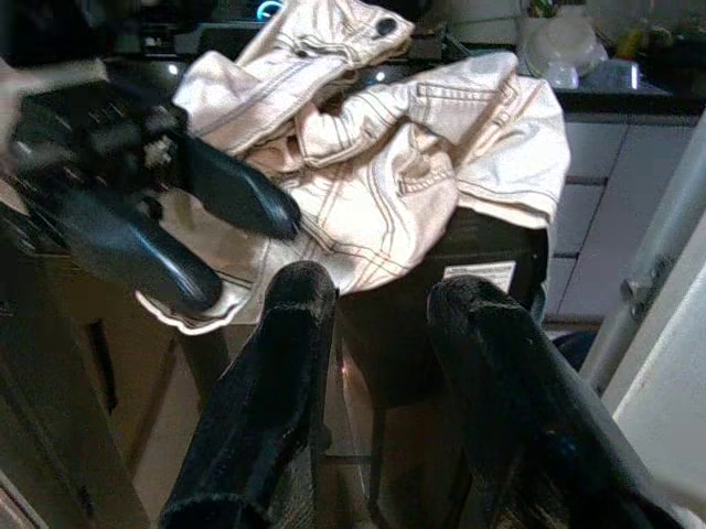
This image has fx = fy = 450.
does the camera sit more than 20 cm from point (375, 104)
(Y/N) Y.
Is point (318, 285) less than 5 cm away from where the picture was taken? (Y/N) N.
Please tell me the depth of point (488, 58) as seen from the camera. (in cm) 31.1 cm.
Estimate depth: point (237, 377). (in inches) 2.5 in.
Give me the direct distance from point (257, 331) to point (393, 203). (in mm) 220 mm.
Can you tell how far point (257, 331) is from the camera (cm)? 7.5 cm.
